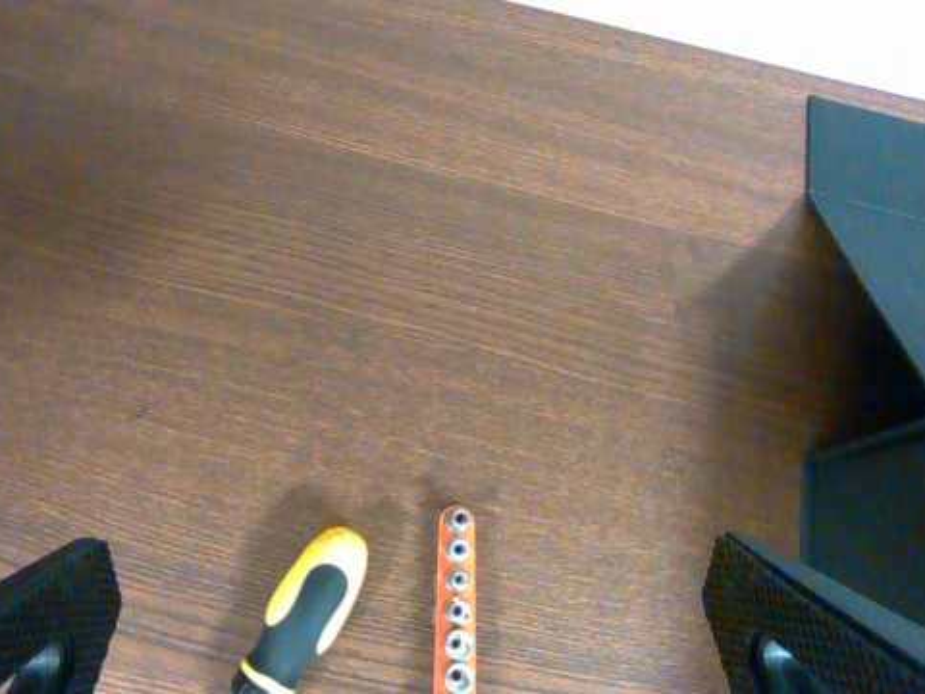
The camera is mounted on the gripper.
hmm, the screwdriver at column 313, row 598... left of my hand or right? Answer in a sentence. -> To line up with the screwdriver at column 313, row 598, the gripper must shift left.
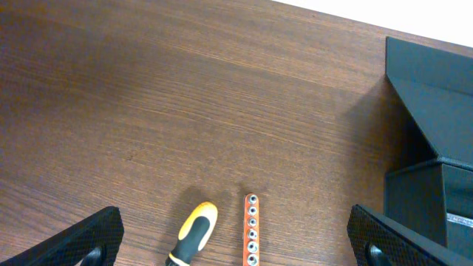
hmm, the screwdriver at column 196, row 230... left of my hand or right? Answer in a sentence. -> To line up with the screwdriver at column 196, row 230, the gripper must shift left.
